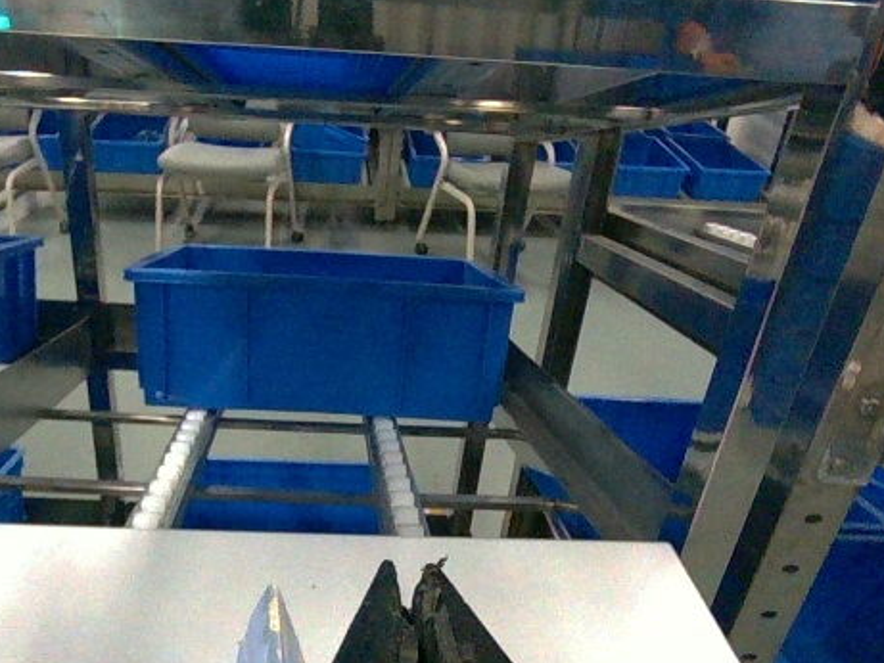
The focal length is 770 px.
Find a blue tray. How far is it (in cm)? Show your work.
Location: (415, 342)
Edge pixels: (138, 323), (507, 341)
Apparent size = sqrt((507 - 138)^2 + (341 - 323)^2) = 369 px
Physical size: about 44.2 cm
Distance = focal length * physical size / apparent size = 770 * 44.2 / 369 = 92.2 cm
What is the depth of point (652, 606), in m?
0.488
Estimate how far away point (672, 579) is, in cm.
50.9
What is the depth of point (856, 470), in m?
0.542
